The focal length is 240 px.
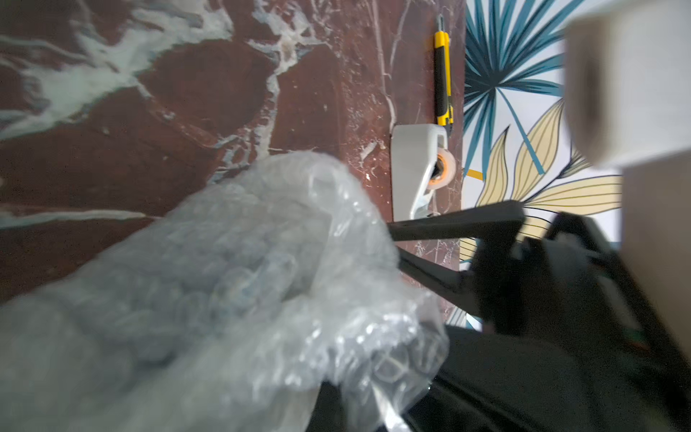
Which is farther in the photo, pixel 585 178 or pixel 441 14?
pixel 585 178

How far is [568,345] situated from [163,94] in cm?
18.5

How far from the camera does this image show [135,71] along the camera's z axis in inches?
4.35

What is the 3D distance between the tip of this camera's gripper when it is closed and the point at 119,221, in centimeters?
11.5

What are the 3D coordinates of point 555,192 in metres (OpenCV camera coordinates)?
(0.432, -0.043, 0.494)

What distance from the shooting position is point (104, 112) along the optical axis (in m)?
0.104

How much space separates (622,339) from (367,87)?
0.242 metres

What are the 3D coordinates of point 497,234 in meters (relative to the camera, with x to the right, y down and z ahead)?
(0.073, 0.009, 0.115)

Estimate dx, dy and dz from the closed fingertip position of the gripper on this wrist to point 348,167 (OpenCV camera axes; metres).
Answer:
(0.004, -0.093, 0.138)

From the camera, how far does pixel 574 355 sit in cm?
6.5

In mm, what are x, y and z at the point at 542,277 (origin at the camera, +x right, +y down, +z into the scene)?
(75, 22, 92)

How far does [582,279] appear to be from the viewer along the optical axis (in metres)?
0.084

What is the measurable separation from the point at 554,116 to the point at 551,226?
0.501 m

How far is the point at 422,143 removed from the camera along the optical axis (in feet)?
0.879

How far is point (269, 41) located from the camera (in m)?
0.159

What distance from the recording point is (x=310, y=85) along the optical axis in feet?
0.619

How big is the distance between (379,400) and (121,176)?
0.135 meters

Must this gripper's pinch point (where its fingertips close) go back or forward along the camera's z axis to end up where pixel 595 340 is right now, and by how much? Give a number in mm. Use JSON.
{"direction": "back", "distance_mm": 28}

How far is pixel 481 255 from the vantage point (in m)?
0.124

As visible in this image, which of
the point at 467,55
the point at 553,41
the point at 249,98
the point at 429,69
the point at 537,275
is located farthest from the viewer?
the point at 467,55

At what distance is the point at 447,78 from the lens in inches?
14.78

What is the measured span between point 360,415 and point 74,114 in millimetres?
147

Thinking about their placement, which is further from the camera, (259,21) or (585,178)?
(585,178)

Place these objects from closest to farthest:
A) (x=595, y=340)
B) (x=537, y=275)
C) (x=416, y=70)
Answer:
(x=595, y=340) → (x=537, y=275) → (x=416, y=70)

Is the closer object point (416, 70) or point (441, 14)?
point (416, 70)

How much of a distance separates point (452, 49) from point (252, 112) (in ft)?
1.389

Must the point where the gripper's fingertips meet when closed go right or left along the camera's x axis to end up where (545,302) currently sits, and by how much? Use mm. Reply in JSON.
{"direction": "right", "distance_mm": 71}
